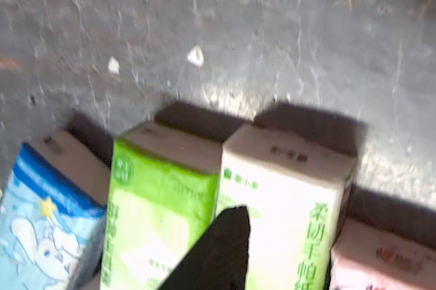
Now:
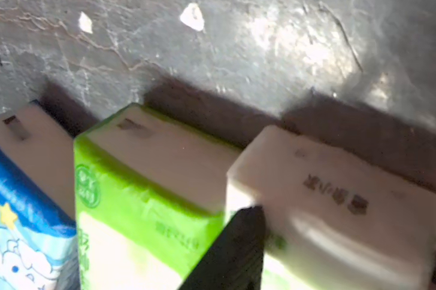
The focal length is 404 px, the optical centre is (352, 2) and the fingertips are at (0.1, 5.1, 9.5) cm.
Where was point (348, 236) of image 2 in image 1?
[296, 171]
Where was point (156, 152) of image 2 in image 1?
[171, 144]
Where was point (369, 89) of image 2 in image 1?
[309, 94]
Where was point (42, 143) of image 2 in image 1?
[72, 155]
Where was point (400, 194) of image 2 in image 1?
[326, 154]
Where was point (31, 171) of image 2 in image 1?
[68, 173]
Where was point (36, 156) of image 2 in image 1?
[70, 163]
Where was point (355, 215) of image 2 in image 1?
[300, 162]
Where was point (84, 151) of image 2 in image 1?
[122, 145]
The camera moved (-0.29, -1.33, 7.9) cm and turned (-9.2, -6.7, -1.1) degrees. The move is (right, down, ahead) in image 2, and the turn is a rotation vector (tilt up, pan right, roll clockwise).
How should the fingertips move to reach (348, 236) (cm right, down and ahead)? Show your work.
Same point in image 1: (296, 171)
Lens distortion: small
Corrected for the turn = (296, 171) rotated by (9.2, 6.7, 1.1) degrees = (343, 97)
Parallax in y = 97 − 236 = -139 px
Pixels from centre = 97 − 2 = 95 px
Depth = (focal length × move down − pixels from centre × move ahead) / parallax = (404 × (-1.33) − 95 × 7.9) / (-139) = (-537.32 − 750.5) / (-139) = -1287.82 / (-139) = 9.3 cm
Right of the camera ≈ -0.1 cm
Down from the camera ≈ 5.0 cm
Offset = (right, down, depth) − fingertips = (-0.1, 5.0, 9.3) − (0.1, 5.1, 9.5) = (-0.2, -0.1, -0.2) cm
Between the fingers? yes
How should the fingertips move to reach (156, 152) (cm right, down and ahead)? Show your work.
Same point in image 1: (171, 144)
Lens distortion: small
Corrected for the turn = (171, 144) rotated by (9.2, 6.7, 1.1) degrees = (229, 67)
Parallax in y = 67 − 152 = -85 px
Pixels from centre = 67 − 2 = 65 px
Depth = (focal length × move down − pixels from centre × move ahead) / parallax = (404 × (-1.33) − 65 × 7.9) / (-85) = (-537.32 − 513.5) / (-85) = -1050.82 / (-85) = 12.4 cm
Right of the camera ≈ -6.1 cm
Down from the camera ≈ 4.3 cm
Offset = (right, down, depth) − fingertips = (-6.1, 4.3, 12.4) − (0.1, 5.1, 9.5) = (-6.2, -0.8, 2.9) cm
Between the fingers? no
